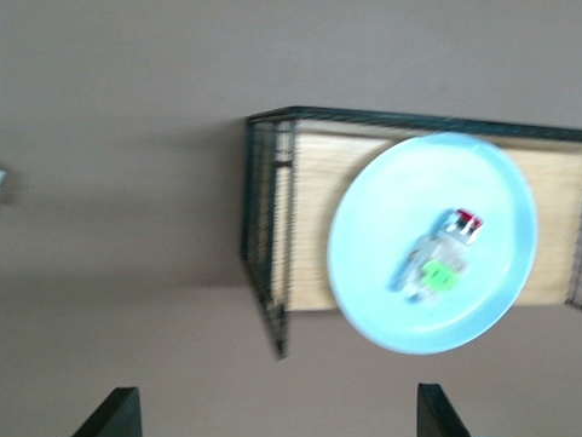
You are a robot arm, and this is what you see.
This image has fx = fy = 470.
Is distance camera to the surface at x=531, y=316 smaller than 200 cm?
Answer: Yes.
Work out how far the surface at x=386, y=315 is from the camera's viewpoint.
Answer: Approximately 39.2 cm.
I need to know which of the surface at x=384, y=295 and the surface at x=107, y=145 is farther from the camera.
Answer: The surface at x=107, y=145.
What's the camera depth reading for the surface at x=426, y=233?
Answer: Approximately 38.9 cm.
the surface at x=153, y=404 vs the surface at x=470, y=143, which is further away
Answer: The surface at x=153, y=404.
